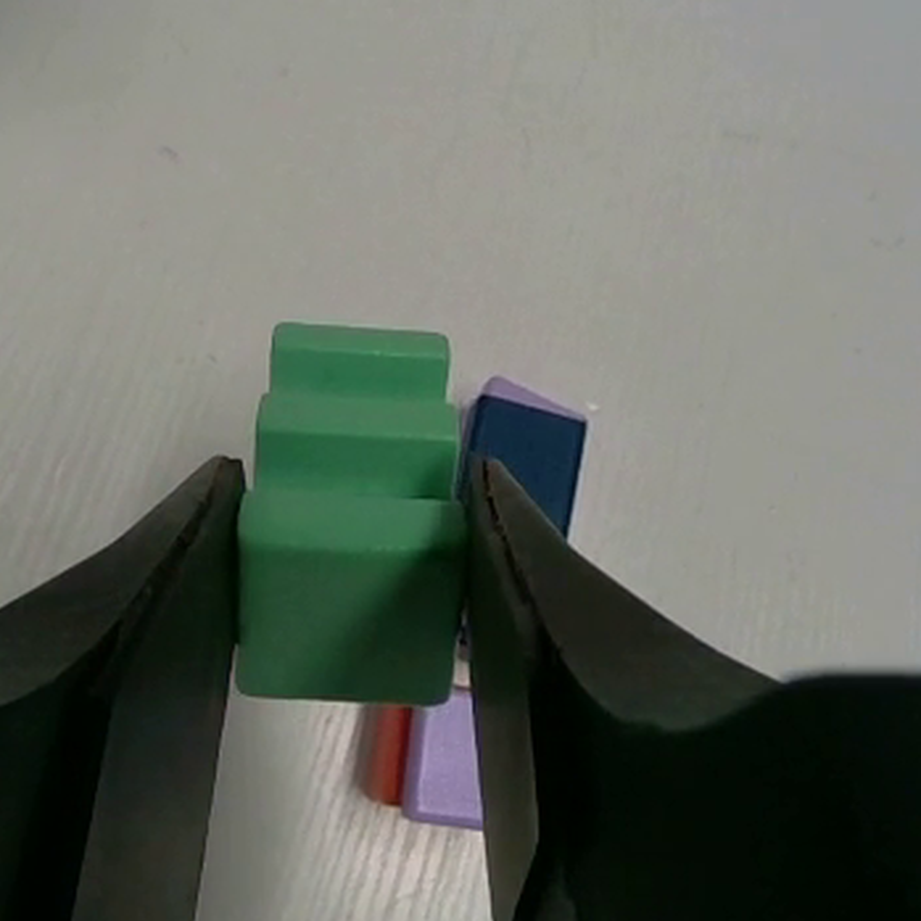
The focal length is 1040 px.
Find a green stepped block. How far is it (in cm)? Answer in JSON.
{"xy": [354, 447], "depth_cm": 15.0}
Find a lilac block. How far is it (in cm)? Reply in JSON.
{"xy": [442, 779], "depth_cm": 23.0}
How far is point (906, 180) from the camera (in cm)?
36.8
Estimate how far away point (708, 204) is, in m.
0.35
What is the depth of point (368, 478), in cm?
15.1
